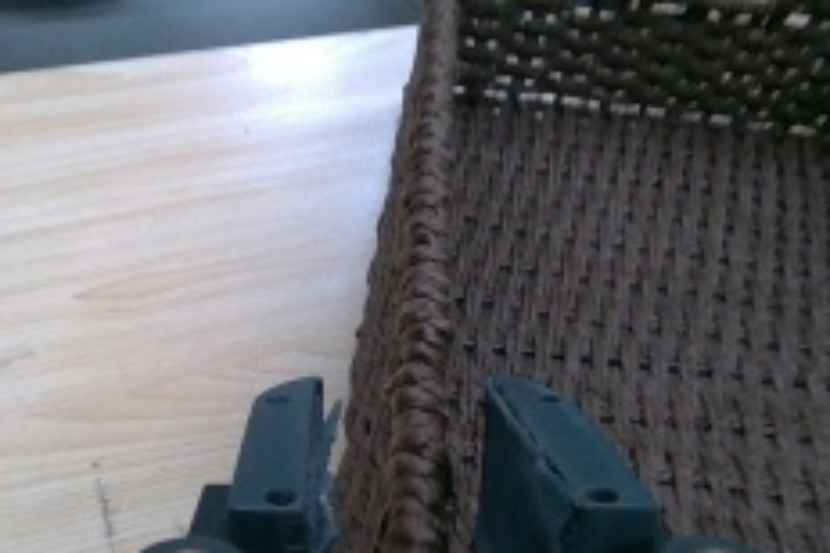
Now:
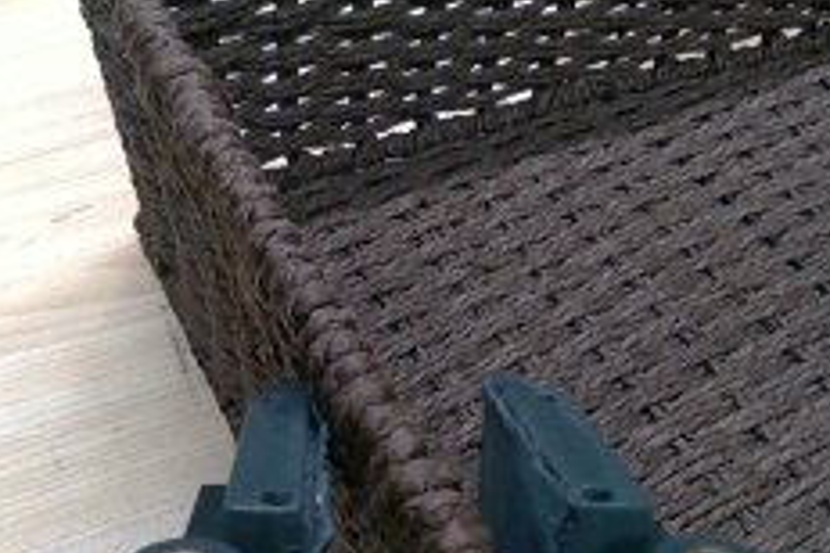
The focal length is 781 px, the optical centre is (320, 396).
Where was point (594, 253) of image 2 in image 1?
hidden
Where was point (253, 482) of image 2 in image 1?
on the gripper
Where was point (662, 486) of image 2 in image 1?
out of view
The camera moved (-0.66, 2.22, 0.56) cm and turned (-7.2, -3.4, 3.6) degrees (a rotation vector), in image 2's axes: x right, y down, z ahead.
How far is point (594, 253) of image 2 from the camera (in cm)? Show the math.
Match in image 1: hidden, so can't triangulate
Depth ≈ 24.1 cm
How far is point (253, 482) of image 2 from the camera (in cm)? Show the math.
Match in image 1: it moves with the camera, so can't triangulate
Depth ≈ 7.9 cm
